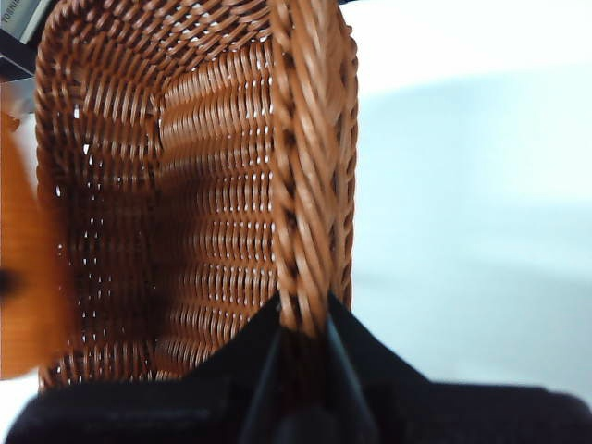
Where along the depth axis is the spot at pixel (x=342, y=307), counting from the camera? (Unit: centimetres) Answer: 11.7 centimetres
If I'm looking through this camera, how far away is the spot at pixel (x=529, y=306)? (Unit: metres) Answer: 0.268 metres
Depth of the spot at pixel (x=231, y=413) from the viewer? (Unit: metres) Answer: 0.065 metres
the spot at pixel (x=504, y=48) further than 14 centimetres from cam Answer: yes
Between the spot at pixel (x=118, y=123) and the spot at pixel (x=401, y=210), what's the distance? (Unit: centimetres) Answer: 21.3 centimetres
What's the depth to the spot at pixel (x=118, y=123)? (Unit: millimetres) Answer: 251 millimetres
